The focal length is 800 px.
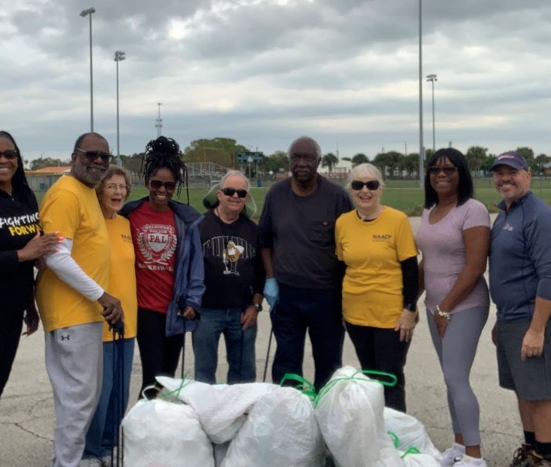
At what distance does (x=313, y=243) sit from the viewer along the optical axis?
4.97m

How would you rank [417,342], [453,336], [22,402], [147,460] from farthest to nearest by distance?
[417,342]
[22,402]
[453,336]
[147,460]

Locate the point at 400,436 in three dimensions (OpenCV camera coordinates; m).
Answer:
(0.63, 1.02, 4.04)

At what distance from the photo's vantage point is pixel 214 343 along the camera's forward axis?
5.00 meters

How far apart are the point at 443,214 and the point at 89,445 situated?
7.77 feet

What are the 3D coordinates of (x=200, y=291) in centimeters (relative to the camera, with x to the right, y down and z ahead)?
(-43, 34, 465)

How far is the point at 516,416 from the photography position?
18.1 feet

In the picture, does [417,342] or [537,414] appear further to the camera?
[417,342]

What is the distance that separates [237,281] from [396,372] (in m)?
1.12

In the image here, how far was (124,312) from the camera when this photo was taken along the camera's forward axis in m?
4.33

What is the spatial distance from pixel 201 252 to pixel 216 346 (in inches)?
26.9

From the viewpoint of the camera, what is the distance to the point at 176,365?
16.1 feet

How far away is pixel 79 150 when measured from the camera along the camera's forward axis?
4.08 metres

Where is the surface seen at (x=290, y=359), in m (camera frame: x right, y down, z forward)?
(0.10, 0.80, 5.13)

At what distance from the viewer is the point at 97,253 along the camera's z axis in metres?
4.07

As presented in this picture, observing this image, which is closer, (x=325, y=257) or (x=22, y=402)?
(x=325, y=257)

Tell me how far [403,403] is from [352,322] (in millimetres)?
554

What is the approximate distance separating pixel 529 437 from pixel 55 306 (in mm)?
2625

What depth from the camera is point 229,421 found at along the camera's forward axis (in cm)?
372

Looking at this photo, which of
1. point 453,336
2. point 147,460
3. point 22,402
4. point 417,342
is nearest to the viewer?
point 147,460

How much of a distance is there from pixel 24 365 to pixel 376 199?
12.8 feet

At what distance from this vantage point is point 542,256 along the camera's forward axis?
410cm

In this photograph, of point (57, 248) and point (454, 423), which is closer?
point (57, 248)
